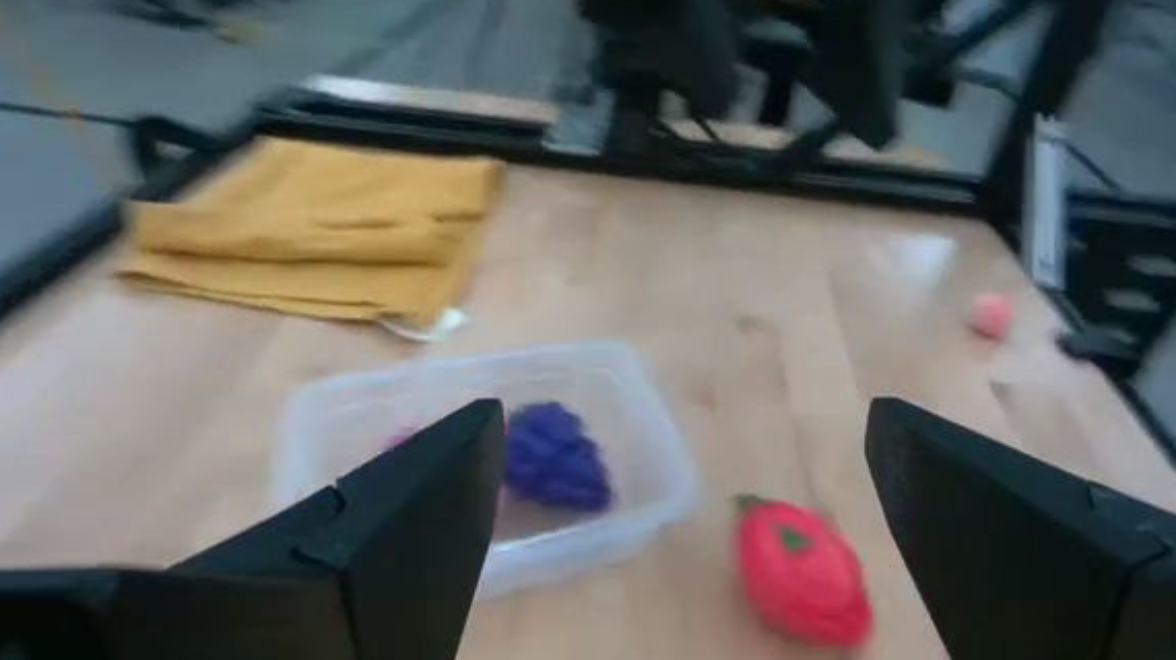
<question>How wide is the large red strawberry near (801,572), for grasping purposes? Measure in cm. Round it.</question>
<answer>approximately 5 centimetres</answer>
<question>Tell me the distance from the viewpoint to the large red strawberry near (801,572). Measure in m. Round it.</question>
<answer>approximately 0.28 metres</answer>
